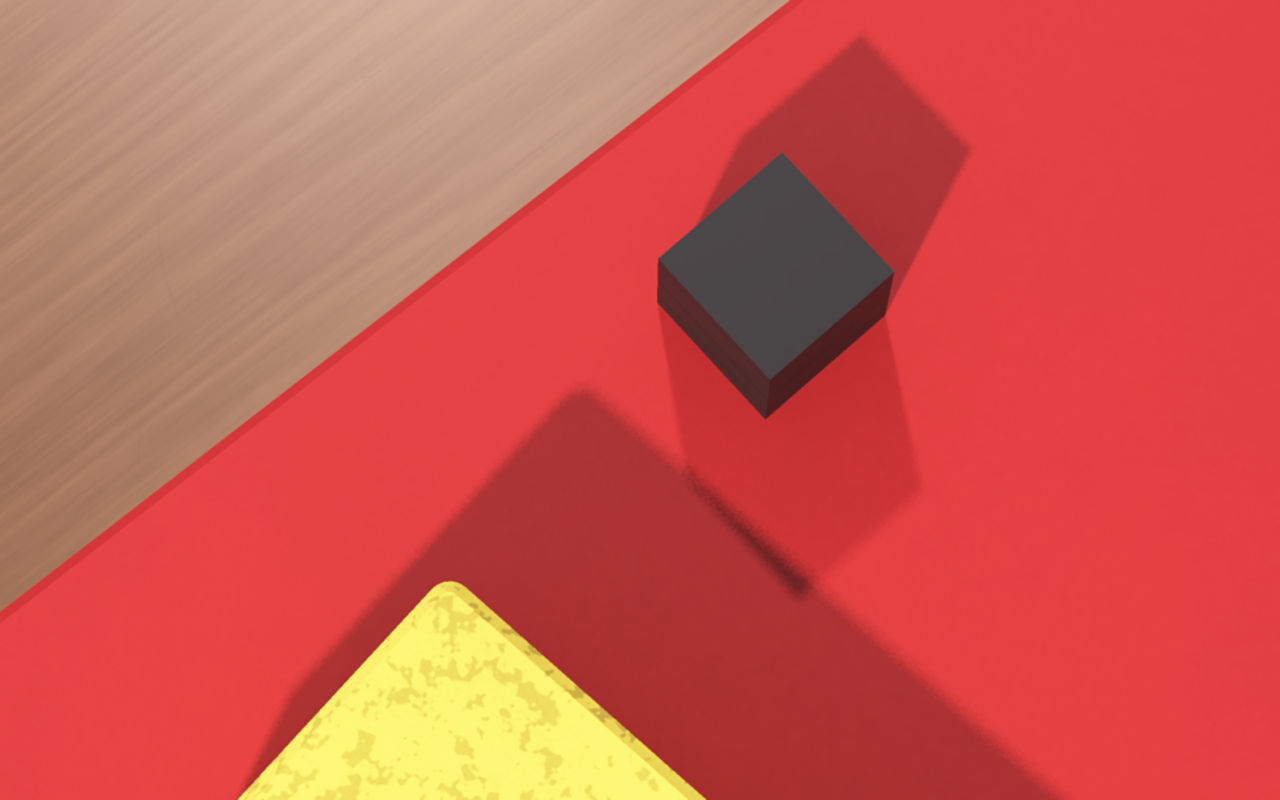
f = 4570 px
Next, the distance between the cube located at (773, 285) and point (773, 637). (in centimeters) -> 5.6cm.
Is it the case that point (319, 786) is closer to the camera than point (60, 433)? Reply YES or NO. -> YES.
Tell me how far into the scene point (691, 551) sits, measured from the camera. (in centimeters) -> 71.4cm.
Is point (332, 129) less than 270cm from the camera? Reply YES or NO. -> YES.
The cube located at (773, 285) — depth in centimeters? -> 69.8cm.
